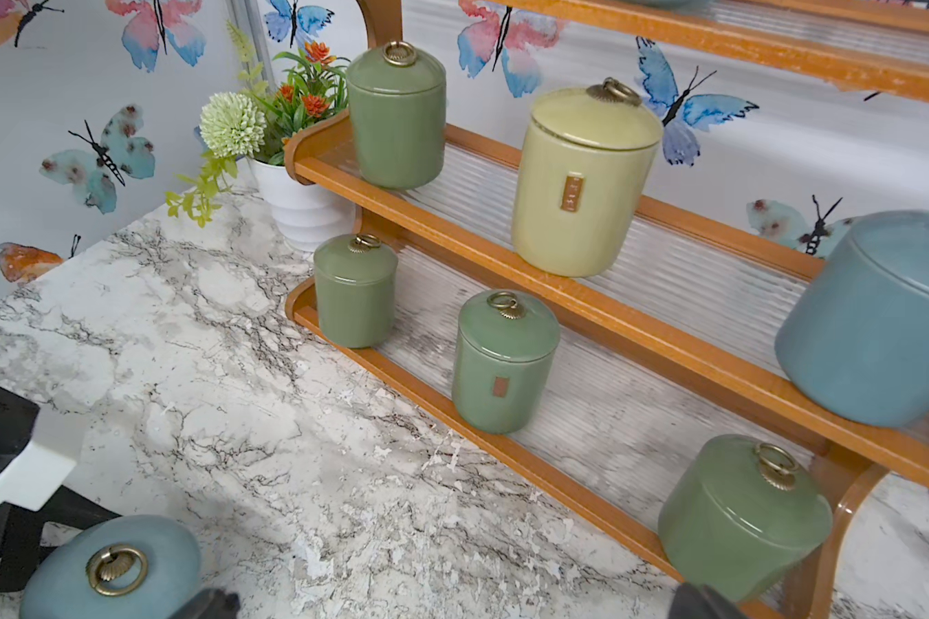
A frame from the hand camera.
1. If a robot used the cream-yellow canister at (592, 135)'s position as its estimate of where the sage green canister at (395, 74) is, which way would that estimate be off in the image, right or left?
right
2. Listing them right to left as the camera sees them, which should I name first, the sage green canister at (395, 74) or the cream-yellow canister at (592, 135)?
the cream-yellow canister
